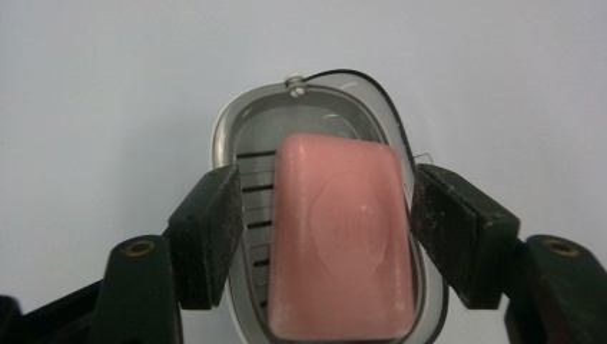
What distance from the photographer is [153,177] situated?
0.184m

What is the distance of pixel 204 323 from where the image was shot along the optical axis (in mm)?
160

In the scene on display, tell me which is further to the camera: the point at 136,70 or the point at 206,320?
the point at 136,70

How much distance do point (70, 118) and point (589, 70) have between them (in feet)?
1.115

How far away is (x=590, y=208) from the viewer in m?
0.179

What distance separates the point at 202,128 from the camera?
19.4 cm

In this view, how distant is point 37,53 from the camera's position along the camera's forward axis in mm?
211

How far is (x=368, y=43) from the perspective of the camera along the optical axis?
213mm

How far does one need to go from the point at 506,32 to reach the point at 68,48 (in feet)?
0.996

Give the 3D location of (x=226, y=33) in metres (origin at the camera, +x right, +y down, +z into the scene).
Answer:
(-0.053, -0.096, 0.216)

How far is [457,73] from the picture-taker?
0.206m

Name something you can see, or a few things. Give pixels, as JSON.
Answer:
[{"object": "oval grey soap dish", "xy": [315, 101]}]

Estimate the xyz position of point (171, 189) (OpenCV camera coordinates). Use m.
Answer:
(-0.077, 0.011, 0.182)

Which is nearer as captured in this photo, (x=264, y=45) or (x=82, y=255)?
(x=82, y=255)

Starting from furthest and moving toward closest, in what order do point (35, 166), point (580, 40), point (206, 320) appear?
point (580, 40) → point (35, 166) → point (206, 320)

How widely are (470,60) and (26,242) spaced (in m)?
0.293

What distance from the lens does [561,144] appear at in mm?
191

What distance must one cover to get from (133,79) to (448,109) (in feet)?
0.676
